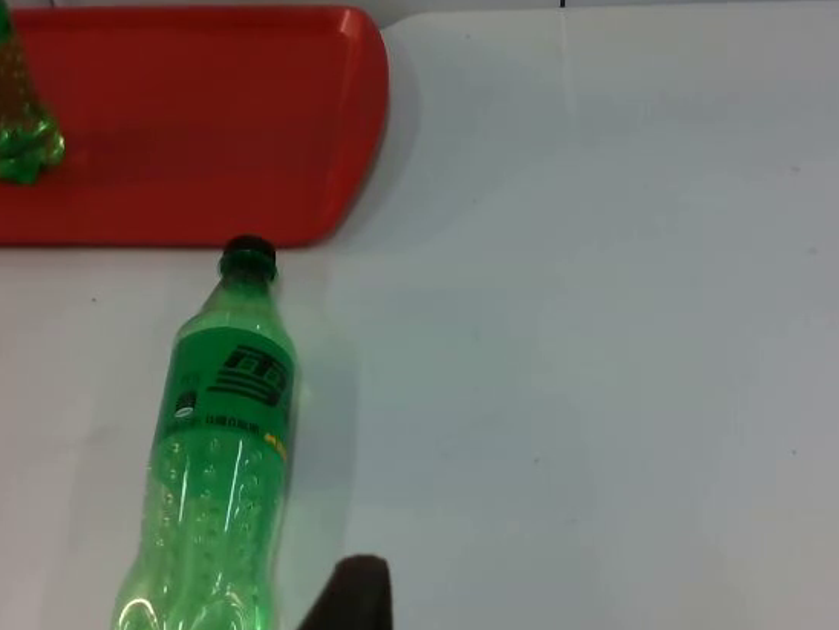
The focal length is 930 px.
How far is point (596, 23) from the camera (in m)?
0.725
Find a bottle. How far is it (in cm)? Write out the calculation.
Pixel: (193, 601)
Edges: (151, 453), (284, 482)
Size in the image = √((284 − 151)² + (482 − 453)²) = 136 px
Actual size ≈ 6.0 cm
Distance = focal length × actual size ÷ size in the image = 930 × 6.0 ÷ 136 = 41.0 cm
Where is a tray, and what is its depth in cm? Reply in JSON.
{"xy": [216, 123], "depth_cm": 64.8}
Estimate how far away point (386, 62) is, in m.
0.674
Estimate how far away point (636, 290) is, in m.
0.542
